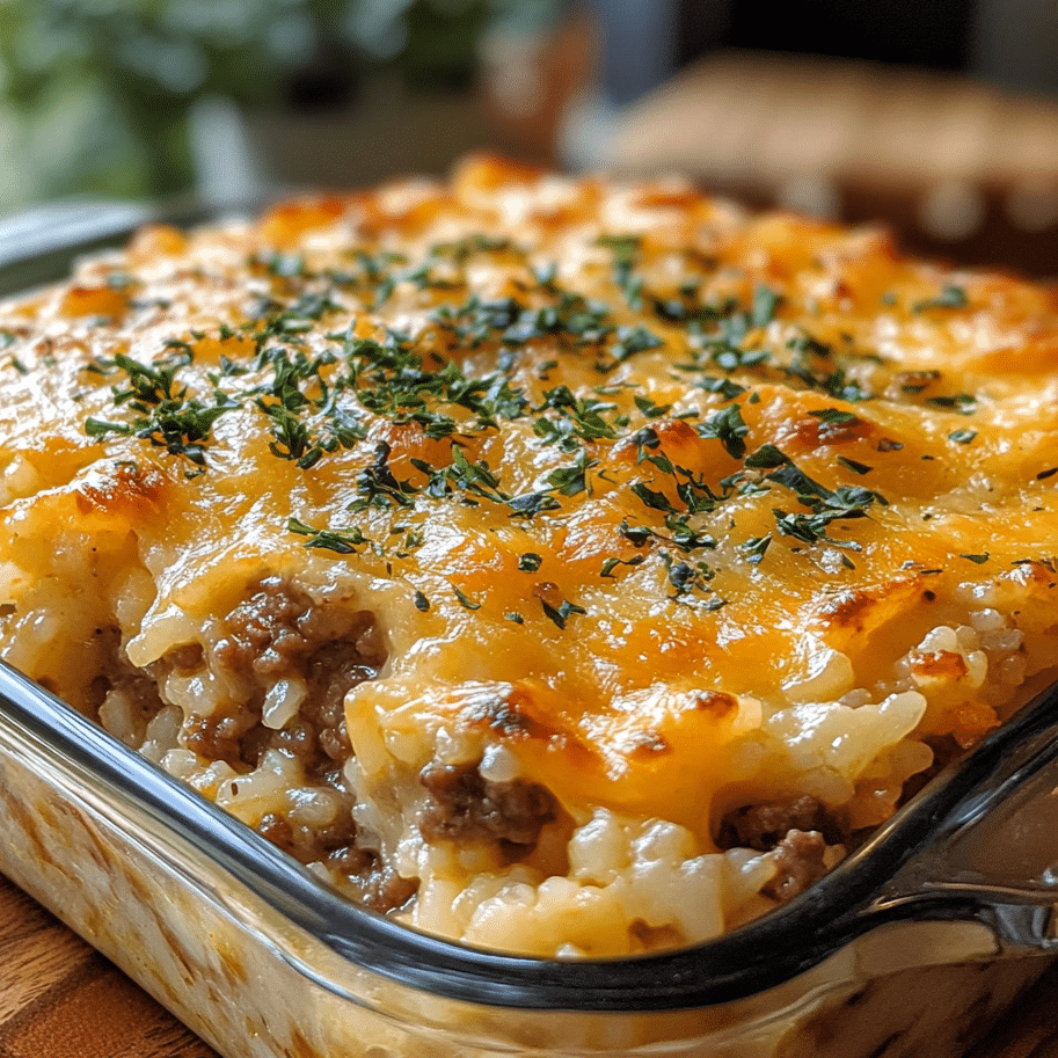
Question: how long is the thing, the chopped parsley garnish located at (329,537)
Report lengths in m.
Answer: 0.011 meters

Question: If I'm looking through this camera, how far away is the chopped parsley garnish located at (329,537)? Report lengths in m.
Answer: 0.315 meters

